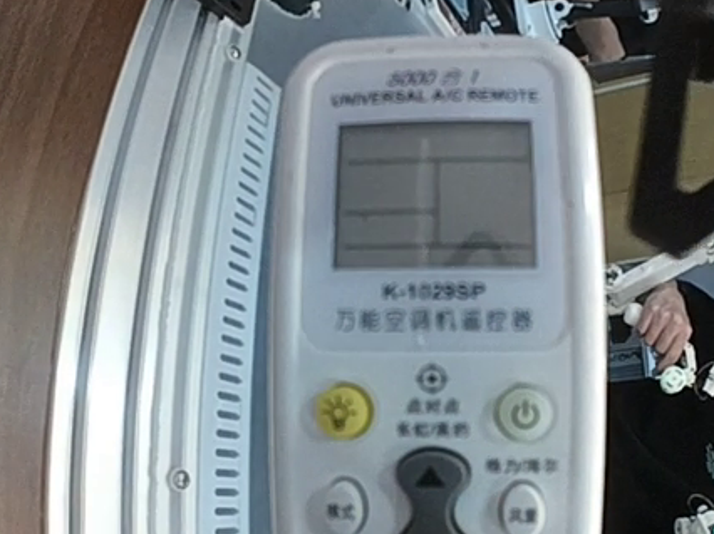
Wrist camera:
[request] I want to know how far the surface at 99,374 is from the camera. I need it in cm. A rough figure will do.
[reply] roughly 25 cm
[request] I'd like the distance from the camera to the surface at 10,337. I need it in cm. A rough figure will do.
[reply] roughly 22 cm
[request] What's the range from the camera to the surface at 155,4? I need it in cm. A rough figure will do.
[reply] roughly 32 cm
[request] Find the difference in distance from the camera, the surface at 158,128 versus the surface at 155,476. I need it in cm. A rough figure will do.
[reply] roughly 5 cm
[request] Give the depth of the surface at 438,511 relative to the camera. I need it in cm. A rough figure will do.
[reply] roughly 7 cm
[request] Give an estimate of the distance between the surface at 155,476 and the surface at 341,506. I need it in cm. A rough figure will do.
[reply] roughly 22 cm
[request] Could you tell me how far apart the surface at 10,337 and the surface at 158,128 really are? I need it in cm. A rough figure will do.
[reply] roughly 15 cm
